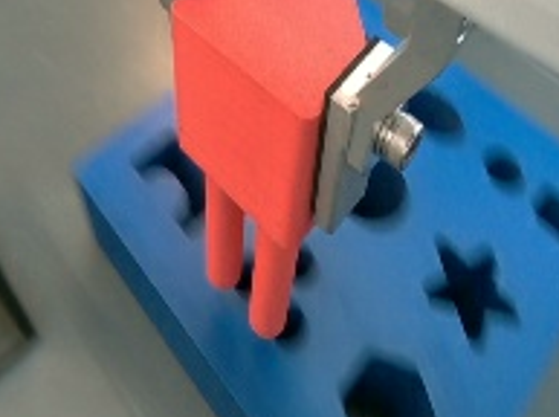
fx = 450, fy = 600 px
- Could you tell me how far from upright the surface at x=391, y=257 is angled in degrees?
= 89
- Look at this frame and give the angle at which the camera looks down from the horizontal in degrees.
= 52
